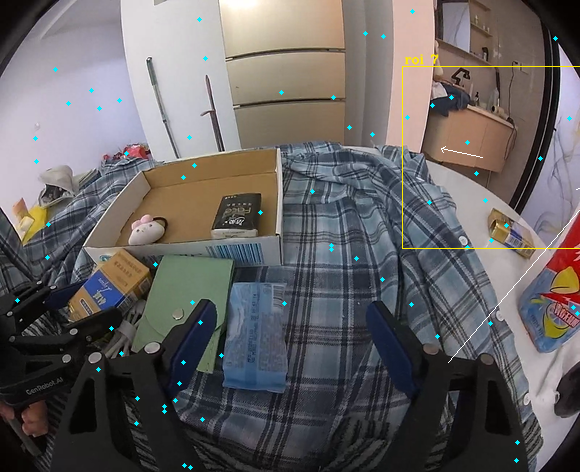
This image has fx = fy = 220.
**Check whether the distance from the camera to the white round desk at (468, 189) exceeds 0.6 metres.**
no

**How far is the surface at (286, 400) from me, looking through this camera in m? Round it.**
0.12 metres

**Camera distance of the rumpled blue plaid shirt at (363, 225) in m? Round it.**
0.24 metres

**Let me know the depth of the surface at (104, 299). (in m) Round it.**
0.13 metres

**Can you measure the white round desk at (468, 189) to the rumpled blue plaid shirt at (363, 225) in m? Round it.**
0.26 metres

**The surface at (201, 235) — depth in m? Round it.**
0.24 metres

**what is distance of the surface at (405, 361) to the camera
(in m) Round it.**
0.06 metres

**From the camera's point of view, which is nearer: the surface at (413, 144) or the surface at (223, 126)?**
the surface at (413, 144)

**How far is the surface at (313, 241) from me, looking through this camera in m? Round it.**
0.23 metres

